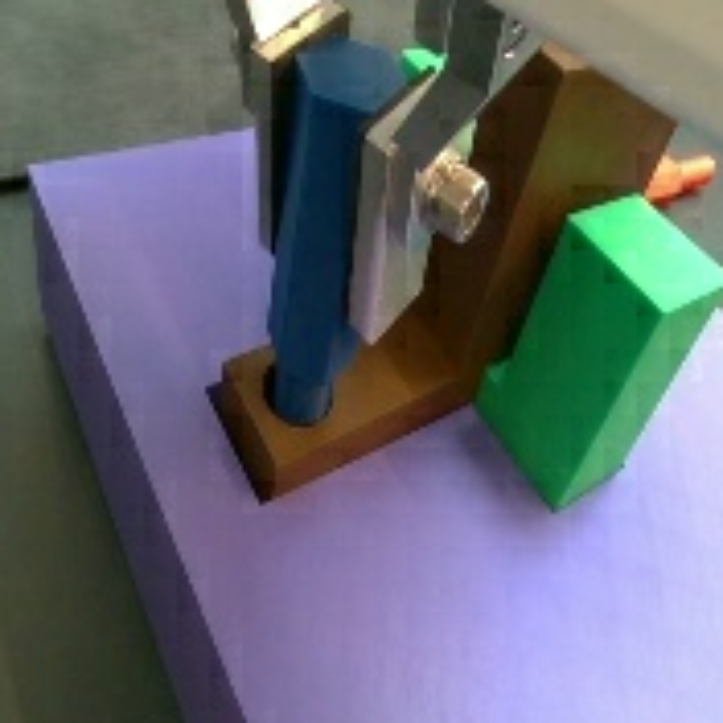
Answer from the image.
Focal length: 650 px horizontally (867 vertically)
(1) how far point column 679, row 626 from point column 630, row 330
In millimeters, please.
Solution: 60
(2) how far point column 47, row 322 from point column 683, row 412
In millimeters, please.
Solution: 233
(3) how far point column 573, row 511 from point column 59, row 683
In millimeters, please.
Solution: 150
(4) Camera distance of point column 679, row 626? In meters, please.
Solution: 0.17
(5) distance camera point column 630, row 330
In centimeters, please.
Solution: 16
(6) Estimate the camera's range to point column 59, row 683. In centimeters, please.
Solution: 17
